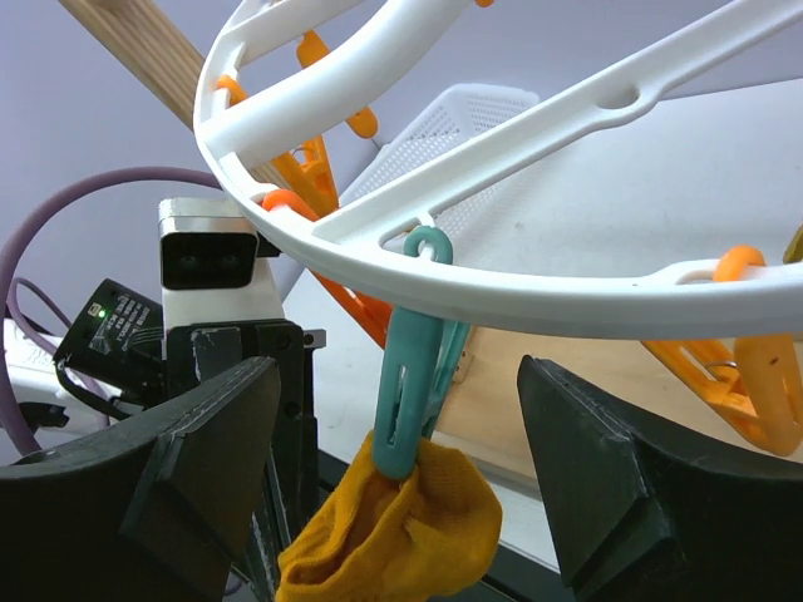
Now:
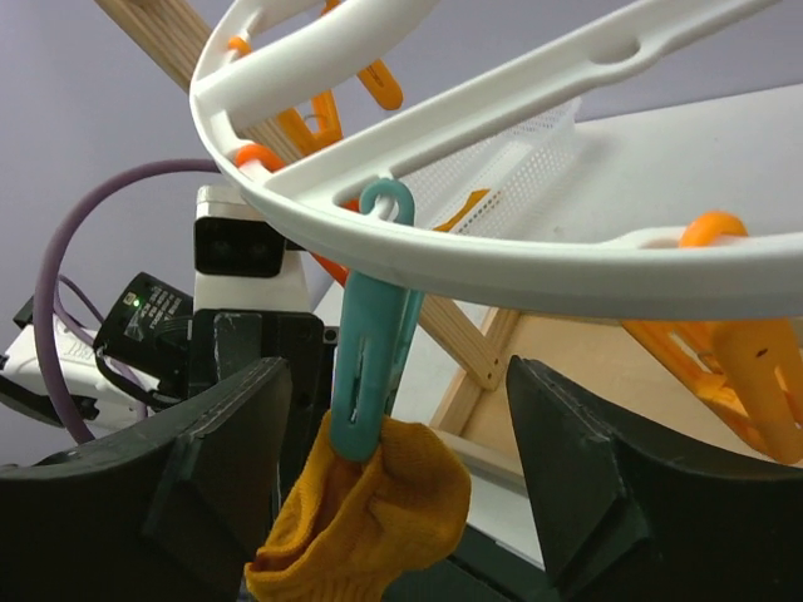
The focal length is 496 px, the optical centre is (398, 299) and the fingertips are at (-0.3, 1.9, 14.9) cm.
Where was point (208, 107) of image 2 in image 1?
[217, 149]
